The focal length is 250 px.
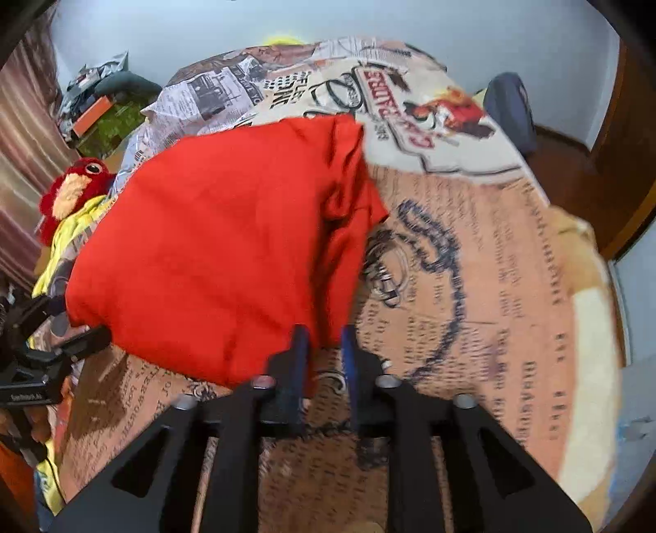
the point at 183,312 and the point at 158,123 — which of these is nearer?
the point at 183,312

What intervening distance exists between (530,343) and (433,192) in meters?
0.164

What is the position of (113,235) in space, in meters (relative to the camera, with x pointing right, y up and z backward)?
(-0.157, 0.027, -0.142)

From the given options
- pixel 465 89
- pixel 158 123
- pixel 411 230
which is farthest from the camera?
pixel 465 89

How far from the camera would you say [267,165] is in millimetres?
155

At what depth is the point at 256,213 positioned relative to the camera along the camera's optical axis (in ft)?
0.484

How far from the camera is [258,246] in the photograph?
14.0 cm

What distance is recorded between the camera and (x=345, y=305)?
0.479ft

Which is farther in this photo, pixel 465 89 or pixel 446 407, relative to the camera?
pixel 465 89

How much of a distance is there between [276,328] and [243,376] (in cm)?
3.2

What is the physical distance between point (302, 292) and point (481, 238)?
16.3 cm

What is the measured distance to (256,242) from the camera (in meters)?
0.141

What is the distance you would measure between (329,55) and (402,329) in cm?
61.0

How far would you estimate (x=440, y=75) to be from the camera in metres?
0.355

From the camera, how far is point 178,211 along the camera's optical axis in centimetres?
14.9

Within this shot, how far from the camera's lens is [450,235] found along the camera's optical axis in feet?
0.632

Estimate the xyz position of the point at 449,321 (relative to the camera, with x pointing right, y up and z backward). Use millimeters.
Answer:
(91, -35, -158)

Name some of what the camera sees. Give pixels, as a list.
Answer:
- red plush toy [76,189]
